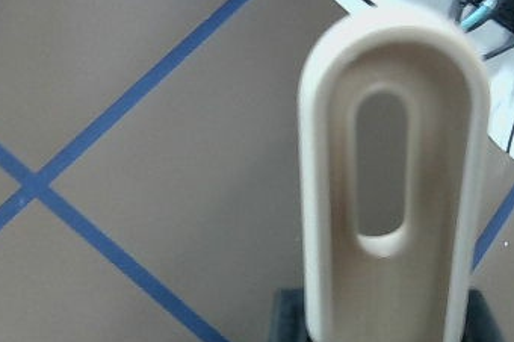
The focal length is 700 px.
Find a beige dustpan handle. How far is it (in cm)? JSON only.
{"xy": [386, 295], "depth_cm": 14.9}
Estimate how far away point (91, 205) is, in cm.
41.1
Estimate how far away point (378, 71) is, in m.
0.13
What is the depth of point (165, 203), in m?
0.43
